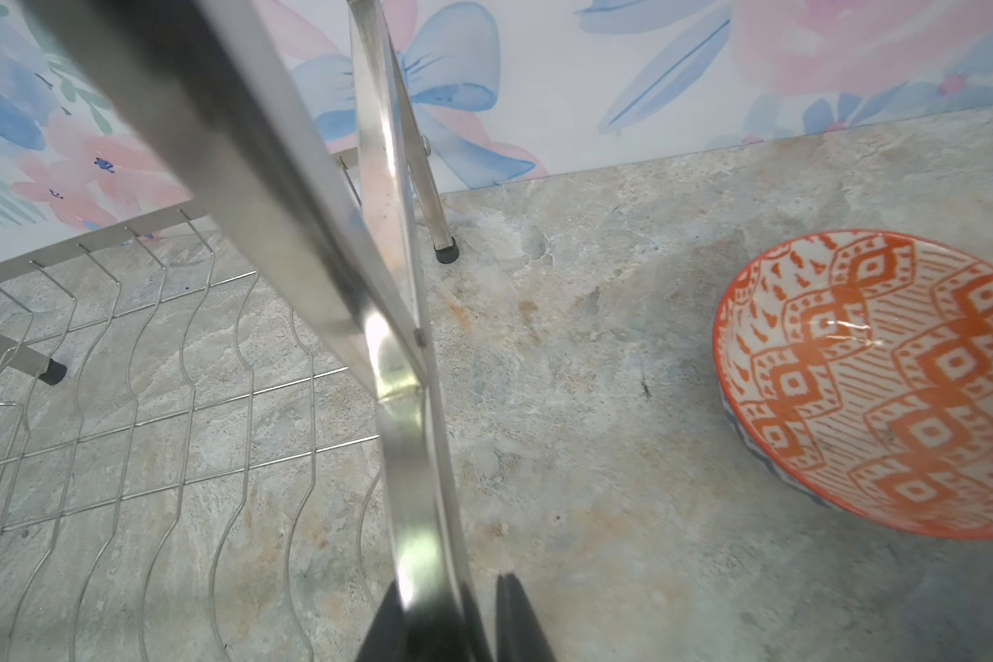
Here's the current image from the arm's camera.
TCP lateral offset to the orange-red patterned bowl near 918,380: right 0.206 m
remaining fingertip advance to the orange-red patterned bowl near 918,380: 0.103 m
